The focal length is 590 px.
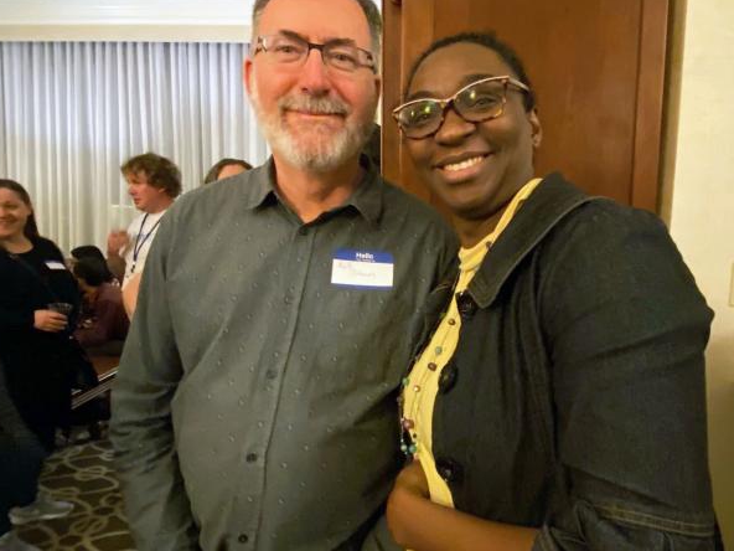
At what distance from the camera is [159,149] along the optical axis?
19.2ft

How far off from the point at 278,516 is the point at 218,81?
537 centimetres

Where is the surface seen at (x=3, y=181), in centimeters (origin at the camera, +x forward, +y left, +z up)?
(320, 192, 50)

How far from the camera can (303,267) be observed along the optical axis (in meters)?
1.11

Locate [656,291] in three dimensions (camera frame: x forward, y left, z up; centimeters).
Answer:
(58, -29, -2)

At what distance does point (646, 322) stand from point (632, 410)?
9 cm

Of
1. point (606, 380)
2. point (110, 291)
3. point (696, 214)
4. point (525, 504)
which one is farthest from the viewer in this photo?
point (110, 291)

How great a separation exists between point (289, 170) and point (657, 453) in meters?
0.84

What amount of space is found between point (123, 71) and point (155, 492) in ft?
18.4

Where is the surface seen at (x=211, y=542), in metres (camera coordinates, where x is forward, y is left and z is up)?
(1.11, 0.29, -0.49)

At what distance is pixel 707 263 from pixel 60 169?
19.9ft

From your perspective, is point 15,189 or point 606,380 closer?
point 606,380

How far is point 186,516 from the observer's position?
1178mm

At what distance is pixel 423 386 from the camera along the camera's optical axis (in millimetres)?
863

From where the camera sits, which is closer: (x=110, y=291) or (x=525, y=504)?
(x=525, y=504)

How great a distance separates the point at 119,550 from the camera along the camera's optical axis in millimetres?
2822

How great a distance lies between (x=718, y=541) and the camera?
2.11ft

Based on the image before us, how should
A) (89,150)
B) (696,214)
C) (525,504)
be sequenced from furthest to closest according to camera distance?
(89,150) > (696,214) > (525,504)

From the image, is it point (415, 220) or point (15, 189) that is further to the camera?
point (15, 189)

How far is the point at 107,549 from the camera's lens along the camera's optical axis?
2.83 m

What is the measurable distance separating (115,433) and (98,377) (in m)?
3.03

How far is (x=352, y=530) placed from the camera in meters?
1.05

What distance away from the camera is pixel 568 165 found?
1.68 metres
